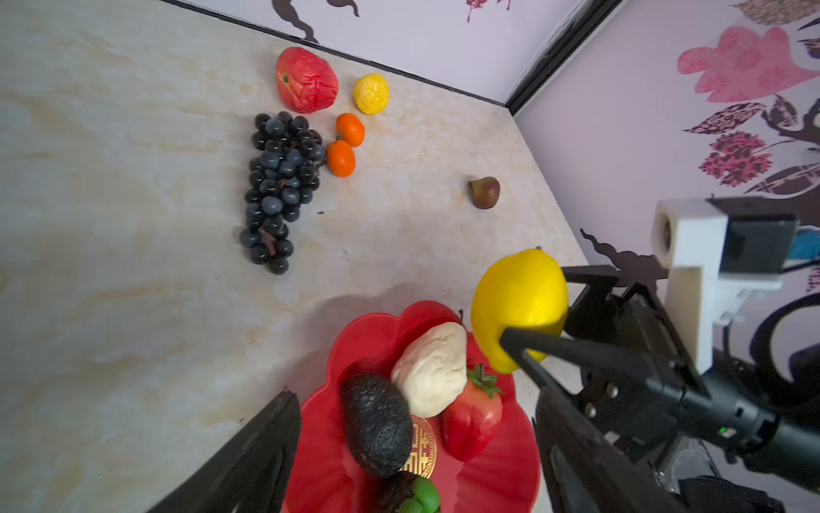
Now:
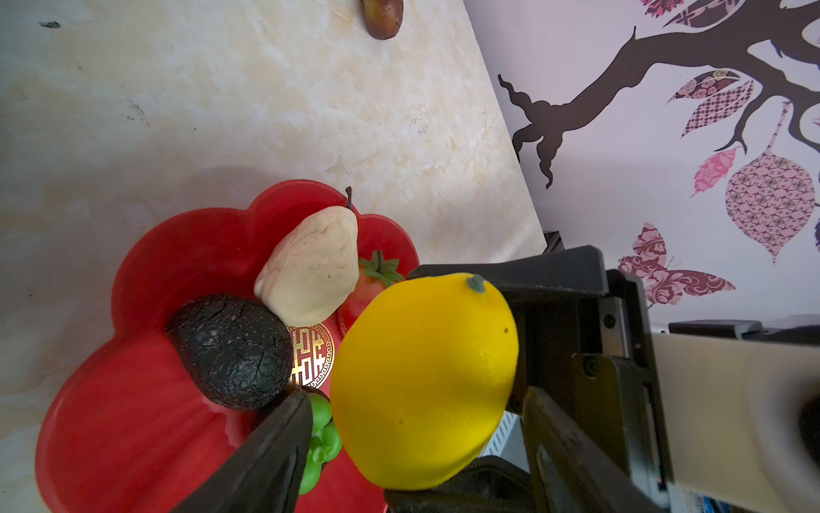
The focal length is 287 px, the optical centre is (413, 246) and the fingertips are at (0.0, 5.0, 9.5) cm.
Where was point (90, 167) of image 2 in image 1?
[320, 283]
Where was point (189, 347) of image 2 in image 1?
[356, 405]
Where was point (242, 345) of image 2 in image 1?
[387, 413]
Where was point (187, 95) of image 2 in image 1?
[368, 245]
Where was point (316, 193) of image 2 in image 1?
[439, 311]
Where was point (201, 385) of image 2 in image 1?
[356, 439]
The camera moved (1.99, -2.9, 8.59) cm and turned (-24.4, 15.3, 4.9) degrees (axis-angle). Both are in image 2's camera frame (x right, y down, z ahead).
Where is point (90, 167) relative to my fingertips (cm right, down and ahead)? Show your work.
Match in image 1: (320, 283)
Lens distortion: small
With the camera's turn undone = (320, 283) rotated by (24.4, -15.3, -4.9) degrees = (217, 167)
Shift in x = 217 − 90 = 127 px
Pixels from centre = 217 − 413 = -196 px
Depth = (focal length × move right − pixels from centre × move ahead) ÷ shift = (287 × 1.99 − (-196) × 8.59) ÷ 127 = (571.13 − (-1683.64)) ÷ 127 = 2254.77 ÷ 127 = 17.8 cm
Right of the camera ≈ -20.1 cm
Down from the camera ≈ -4.5 cm
Offset = (right, down, depth) − fingertips = (-20.1, -4.5, 17.8) − (0.0, 5.0, 9.5) = (-20.1, -9.5, 8.3) cm
Between the fingers? no
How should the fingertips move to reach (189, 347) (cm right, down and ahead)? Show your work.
Match in image 1: (356, 405)
Lens distortion: small
With the camera's turn undone = (356, 405) rotated by (24.4, -15.3, -4.9) degrees = (291, 282)
Shift in x = 291 − 189 = 102 px
Pixels from centre = 291 − 413 = -122 px
Depth = (focal length × move right − pixels from centre × move ahead) ÷ shift = (287 × 1.99 − (-122) × 8.59) ÷ 102 = (571.13 − (-1047.98)) ÷ 102 = 1619.11 ÷ 102 = 15.9 cm
Right of the camera ≈ -12.4 cm
Down from the camera ≈ 5.3 cm
Offset = (right, down, depth) − fingertips = (-12.4, 5.3, 15.9) − (0.0, 5.0, 9.5) = (-12.4, 0.3, 6.4) cm
Between the fingers? no
